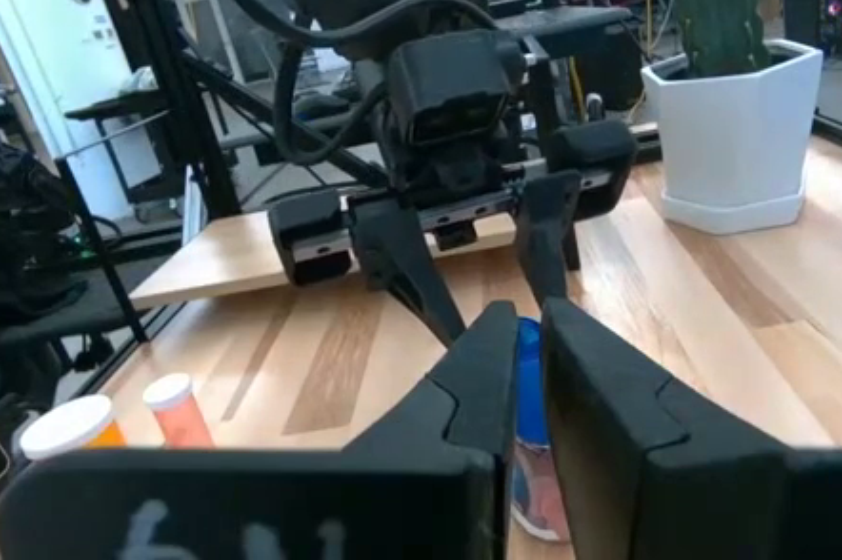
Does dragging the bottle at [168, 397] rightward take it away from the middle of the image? No
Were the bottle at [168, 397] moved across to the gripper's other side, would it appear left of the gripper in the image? No
